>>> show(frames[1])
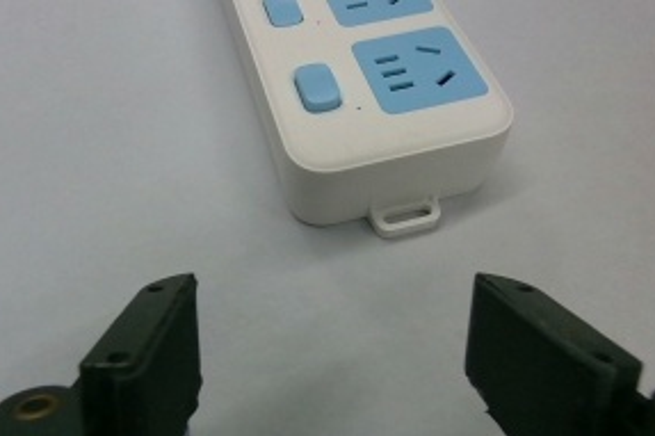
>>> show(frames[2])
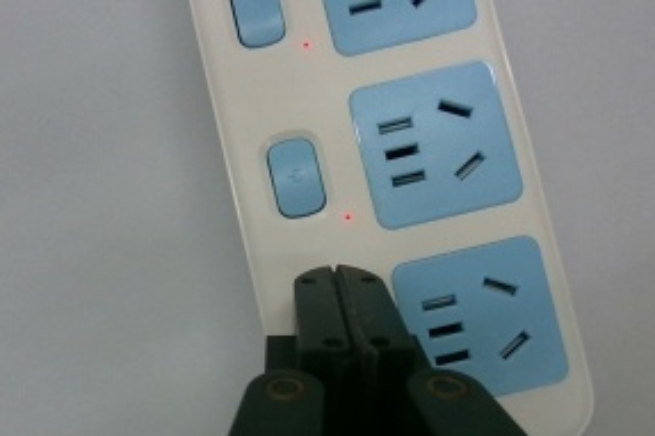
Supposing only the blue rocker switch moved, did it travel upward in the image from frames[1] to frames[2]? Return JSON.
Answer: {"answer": "no"}
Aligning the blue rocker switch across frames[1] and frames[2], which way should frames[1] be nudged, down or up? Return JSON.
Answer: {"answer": "down"}
